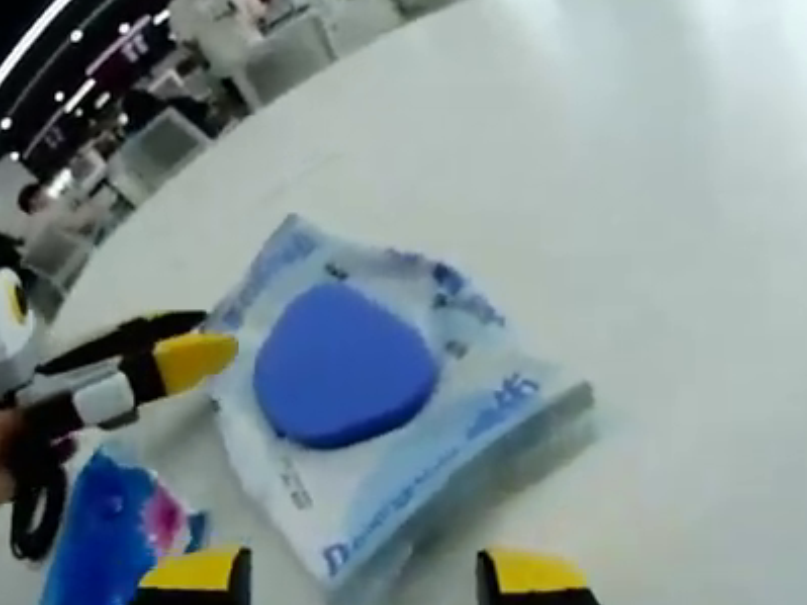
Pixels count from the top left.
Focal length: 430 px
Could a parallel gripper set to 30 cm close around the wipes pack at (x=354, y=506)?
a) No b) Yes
b
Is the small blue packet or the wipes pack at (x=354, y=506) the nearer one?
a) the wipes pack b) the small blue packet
a
